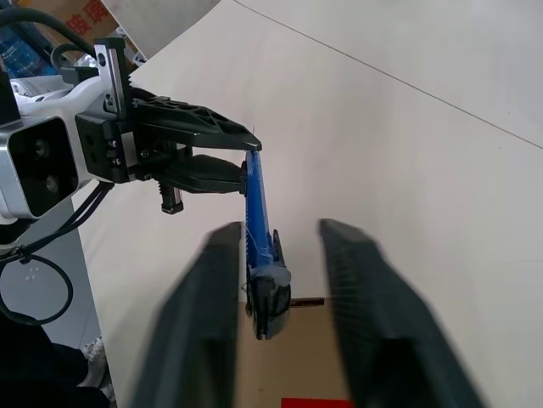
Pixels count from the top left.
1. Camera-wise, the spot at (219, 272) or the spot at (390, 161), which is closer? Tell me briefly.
The spot at (219, 272) is closest.
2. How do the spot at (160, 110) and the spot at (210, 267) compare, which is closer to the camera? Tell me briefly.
The spot at (210, 267), I think.
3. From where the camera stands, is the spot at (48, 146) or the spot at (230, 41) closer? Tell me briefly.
the spot at (48, 146)
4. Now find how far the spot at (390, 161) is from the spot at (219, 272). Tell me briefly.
approx 10.2 inches
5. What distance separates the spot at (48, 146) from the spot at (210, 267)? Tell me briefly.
5.1 inches
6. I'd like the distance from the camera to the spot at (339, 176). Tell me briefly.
Roughly 12.1 inches from the viewpoint.
